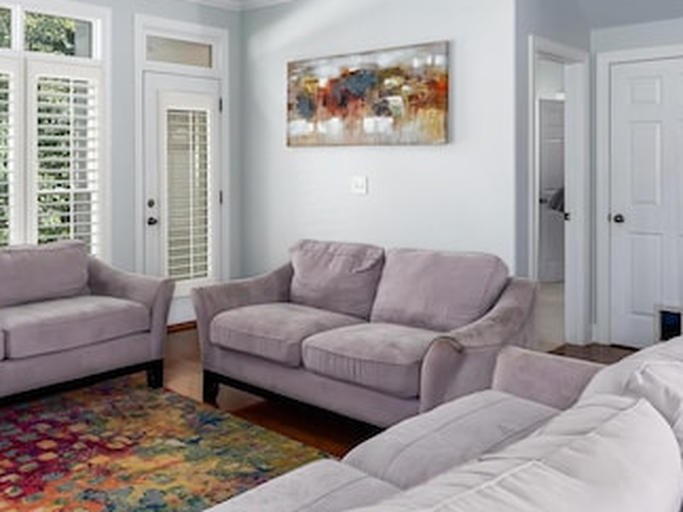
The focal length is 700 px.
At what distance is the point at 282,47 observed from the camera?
5.40 meters

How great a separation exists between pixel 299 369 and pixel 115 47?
2755mm

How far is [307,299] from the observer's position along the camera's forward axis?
419 centimetres

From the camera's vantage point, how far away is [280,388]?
3.63m

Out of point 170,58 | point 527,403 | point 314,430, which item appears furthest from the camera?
point 170,58

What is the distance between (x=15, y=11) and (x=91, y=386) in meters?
2.46

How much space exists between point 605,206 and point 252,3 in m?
3.07

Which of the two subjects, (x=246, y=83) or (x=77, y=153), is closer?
(x=77, y=153)

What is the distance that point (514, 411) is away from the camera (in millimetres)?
2380

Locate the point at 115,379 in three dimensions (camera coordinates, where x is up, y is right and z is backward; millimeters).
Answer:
(-744, -1361, -4127)

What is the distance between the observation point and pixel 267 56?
5.50 metres

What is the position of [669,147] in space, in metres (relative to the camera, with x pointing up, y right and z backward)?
(0.76, 2.17, -5.18)

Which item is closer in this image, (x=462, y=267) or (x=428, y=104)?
(x=462, y=267)

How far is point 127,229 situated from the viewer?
498 centimetres

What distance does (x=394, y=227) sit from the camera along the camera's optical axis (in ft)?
16.2

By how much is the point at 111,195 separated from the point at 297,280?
5.15ft

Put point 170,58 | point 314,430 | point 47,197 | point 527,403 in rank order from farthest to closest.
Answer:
1. point 170,58
2. point 47,197
3. point 314,430
4. point 527,403

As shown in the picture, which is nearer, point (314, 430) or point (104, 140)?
point (314, 430)

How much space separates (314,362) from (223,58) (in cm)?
313

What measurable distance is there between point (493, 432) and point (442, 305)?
5.05 ft

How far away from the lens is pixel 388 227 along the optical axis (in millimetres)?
4968

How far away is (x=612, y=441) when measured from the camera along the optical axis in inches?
48.1

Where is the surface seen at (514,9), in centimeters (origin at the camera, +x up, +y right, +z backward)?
(148, 101, -432)
